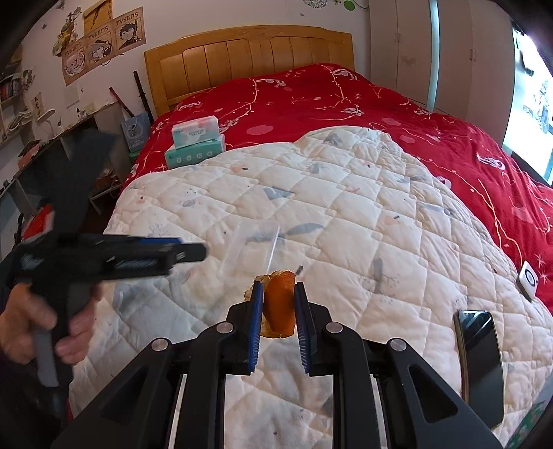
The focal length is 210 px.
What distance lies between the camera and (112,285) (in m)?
0.218

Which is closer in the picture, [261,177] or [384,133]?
[261,177]

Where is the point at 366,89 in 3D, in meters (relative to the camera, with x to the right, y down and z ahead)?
(0.599, -0.963, 1.071)

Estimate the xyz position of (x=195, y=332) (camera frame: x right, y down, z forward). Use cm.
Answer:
(-8.4, 10.2, 19.6)

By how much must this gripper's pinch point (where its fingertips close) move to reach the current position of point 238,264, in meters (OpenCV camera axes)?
(-0.047, -0.001, 0.130)

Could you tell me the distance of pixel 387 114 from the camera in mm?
811

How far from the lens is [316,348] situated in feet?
0.219

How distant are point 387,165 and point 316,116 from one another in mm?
416

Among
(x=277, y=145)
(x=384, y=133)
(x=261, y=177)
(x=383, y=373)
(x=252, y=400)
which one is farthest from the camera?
(x=384, y=133)

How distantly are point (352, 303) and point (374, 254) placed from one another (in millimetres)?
77

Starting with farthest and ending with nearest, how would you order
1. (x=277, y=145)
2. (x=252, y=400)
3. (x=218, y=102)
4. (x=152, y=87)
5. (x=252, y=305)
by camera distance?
(x=152, y=87), (x=218, y=102), (x=277, y=145), (x=252, y=400), (x=252, y=305)

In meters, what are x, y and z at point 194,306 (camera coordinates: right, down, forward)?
(-0.092, 0.081, 0.218)

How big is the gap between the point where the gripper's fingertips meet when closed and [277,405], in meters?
0.109

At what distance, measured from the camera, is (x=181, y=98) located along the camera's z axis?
1260 millimetres

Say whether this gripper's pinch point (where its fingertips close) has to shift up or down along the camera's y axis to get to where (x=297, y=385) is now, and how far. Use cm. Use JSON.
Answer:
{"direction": "down", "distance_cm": 9.5}

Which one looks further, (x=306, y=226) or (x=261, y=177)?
(x=261, y=177)

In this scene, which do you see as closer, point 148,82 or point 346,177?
point 346,177

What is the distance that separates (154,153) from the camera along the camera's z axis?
22.58 inches

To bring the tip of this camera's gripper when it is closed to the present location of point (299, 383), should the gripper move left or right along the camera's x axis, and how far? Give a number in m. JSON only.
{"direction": "right", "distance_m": 0.020}

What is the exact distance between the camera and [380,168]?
422 mm

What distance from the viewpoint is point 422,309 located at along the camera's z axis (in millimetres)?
187

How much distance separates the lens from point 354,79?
3.858 feet

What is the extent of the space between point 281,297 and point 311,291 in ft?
0.410

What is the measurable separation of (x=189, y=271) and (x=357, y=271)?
0.206m

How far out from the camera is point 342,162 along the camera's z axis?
1.431ft

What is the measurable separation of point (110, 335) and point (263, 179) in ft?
1.155

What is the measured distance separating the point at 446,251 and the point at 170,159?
2.033ft
